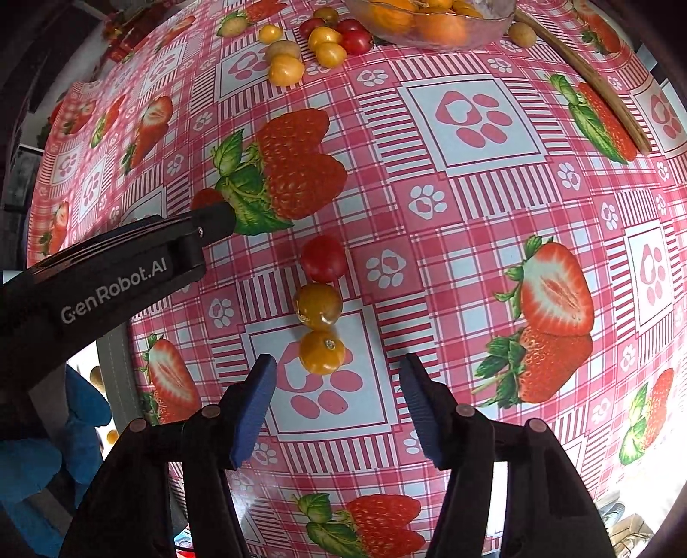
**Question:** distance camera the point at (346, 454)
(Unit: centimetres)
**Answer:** Around 13.0 centimetres

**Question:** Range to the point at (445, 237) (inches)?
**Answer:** Around 4.7 inches

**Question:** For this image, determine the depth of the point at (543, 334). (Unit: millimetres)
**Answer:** Around 105 millimetres

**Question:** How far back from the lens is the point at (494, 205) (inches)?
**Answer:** Around 4.4 inches

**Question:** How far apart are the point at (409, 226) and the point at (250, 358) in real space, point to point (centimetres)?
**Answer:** Around 11.1 centimetres

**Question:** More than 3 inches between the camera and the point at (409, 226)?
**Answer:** Yes

